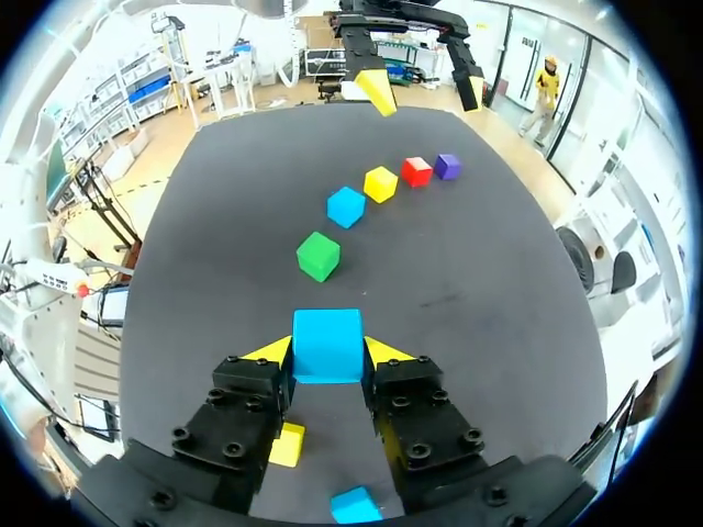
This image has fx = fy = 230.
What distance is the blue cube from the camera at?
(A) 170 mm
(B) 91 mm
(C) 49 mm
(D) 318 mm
B

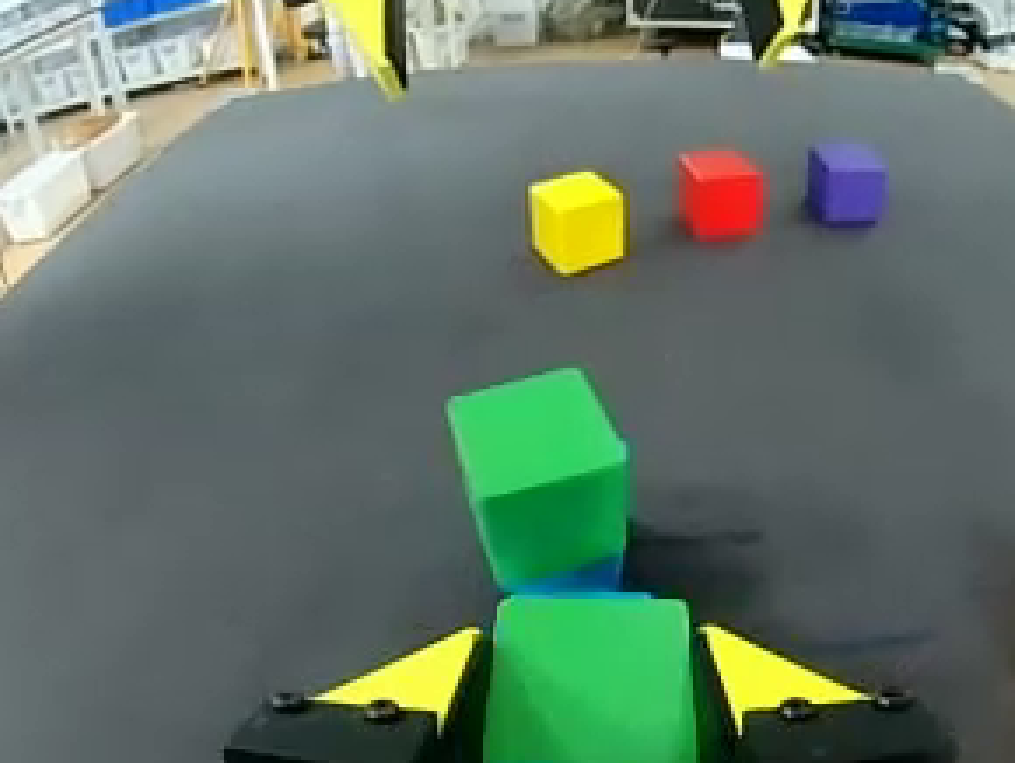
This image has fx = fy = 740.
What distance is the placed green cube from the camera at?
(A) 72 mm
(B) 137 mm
B

